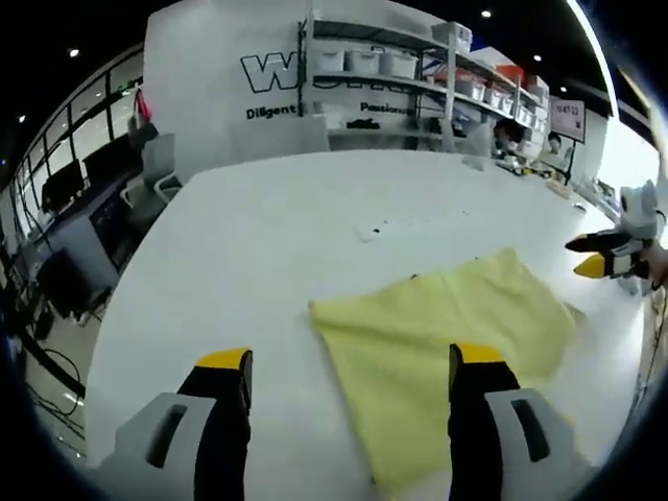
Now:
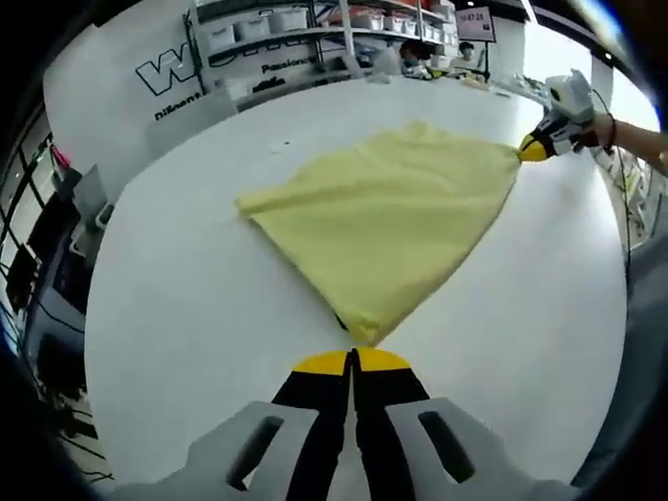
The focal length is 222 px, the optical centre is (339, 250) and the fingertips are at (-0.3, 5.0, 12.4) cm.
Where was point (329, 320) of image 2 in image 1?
[364, 473]
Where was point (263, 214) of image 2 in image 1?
[334, 335]
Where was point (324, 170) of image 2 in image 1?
[412, 300]
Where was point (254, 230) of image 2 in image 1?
[319, 344]
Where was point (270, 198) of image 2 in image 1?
[348, 321]
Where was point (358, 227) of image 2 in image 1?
[423, 398]
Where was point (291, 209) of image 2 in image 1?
[366, 342]
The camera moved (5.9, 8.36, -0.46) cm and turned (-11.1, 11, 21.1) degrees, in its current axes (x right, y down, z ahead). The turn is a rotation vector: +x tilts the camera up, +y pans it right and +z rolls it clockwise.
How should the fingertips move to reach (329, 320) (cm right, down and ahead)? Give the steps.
Match in image 1: (364, 473)
Lens distortion: too large to triangulate
Estimated depth ≈ 15.0 cm
Right of the camera ≈ -0.7 cm
Down from the camera ≈ 4.9 cm
From the fingertips = (right, down, depth) - fingertips = (-0.7, 4.9, 15.0) - (-0.3, 5.0, 12.4) = (-0.4, -0.1, 2.6) cm
If I closed now, would that point be between the fingertips? no
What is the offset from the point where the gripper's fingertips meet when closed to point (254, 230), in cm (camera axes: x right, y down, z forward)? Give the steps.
Match in image 1: (319, 344)
Lens distortion: too large to triangulate
Estimated depth ≈ 22.0 cm
Right of the camera ≈ -8.9 cm
Down from the camera ≈ -2.1 cm
From the fingertips = (right, down, depth) - fingertips = (-8.9, -2.1, 22.0) - (-0.3, 5.0, 12.4) = (-8.6, -7.1, 9.6) cm
If I closed now, would that point be between the fingertips? no
